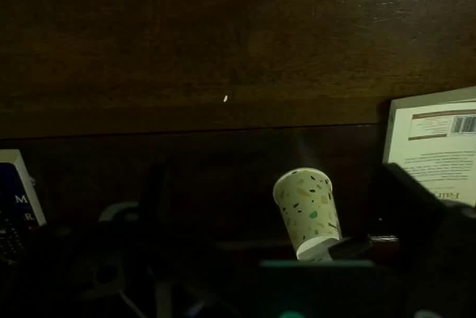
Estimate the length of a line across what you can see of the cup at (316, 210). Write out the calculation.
Physical span ~ 6.8 cm
Endpoints: (284, 221), (334, 205)
Apparent span = sqrt((334 - 284)**2 + (221 - 205)**2) = 52 px
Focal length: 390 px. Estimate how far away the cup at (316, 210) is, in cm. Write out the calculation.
Distance from the camera = focal length * physical span / apparent span = 390 * 6.8 / 52 = 51.0 cm
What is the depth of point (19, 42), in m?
0.46
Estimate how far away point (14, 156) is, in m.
0.53
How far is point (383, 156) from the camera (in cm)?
53.1
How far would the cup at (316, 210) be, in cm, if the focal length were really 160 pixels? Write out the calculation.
Distance from the camera = focal length * physical span / apparent span = 160 * 6.8 / 52 = 20.9 cm
